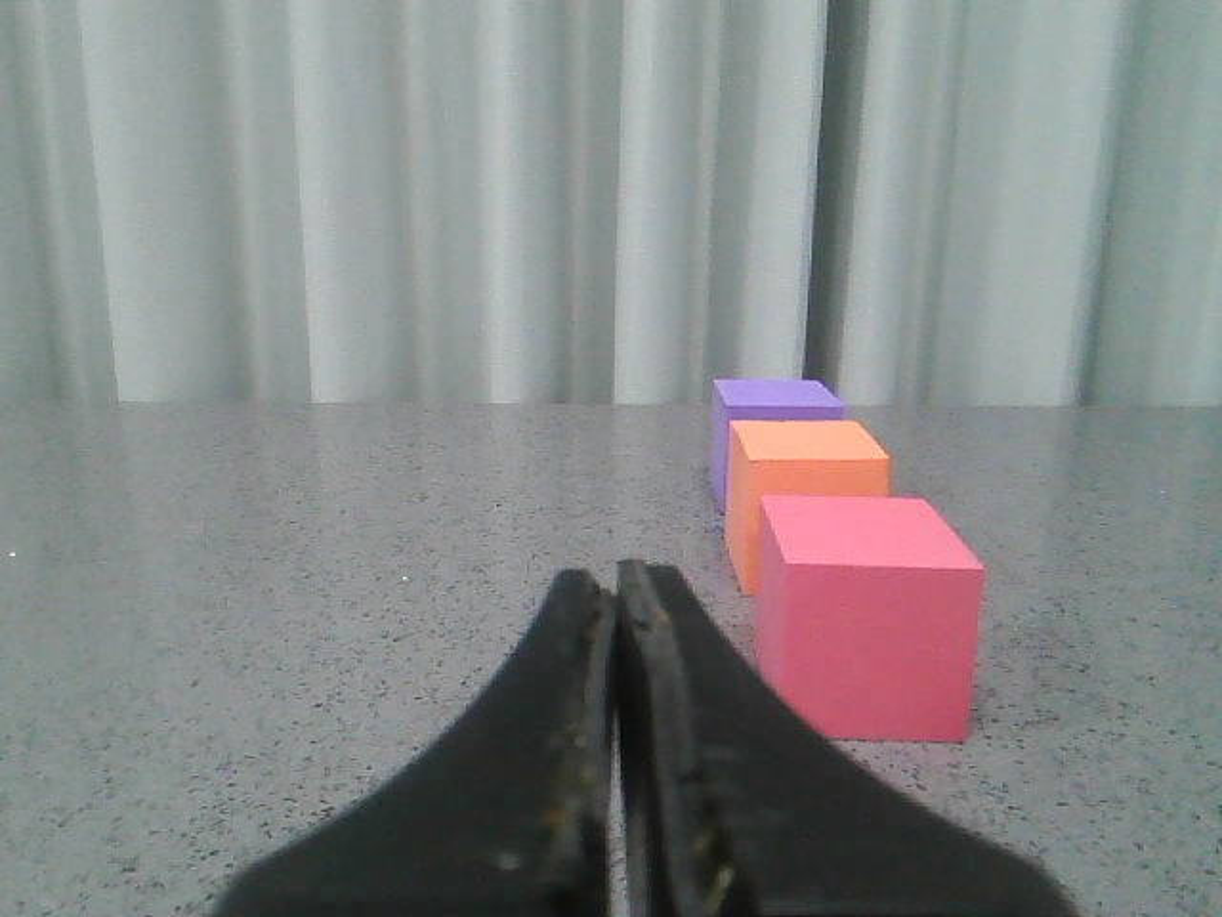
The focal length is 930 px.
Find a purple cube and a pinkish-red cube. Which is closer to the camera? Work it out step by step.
Purple cube: pixel (739, 400), depth ≈ 49.0 cm
Pinkish-red cube: pixel (871, 587), depth ≈ 28.6 cm
Comparison: 28.6 < 49.0
Answer: pinkish-red cube
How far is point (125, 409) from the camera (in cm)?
68.9
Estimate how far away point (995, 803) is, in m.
0.271
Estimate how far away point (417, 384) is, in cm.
75.3
